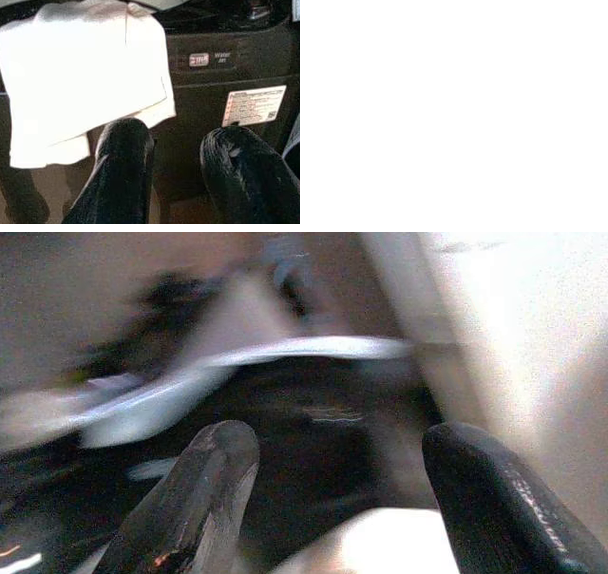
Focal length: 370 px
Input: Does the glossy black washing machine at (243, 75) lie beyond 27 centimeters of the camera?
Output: Yes
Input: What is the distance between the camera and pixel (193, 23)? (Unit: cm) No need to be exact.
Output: 36 centimeters
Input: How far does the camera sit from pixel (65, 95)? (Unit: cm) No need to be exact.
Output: 32 centimeters
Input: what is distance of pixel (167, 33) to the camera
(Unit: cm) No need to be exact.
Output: 34 centimeters
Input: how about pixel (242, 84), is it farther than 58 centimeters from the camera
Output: No
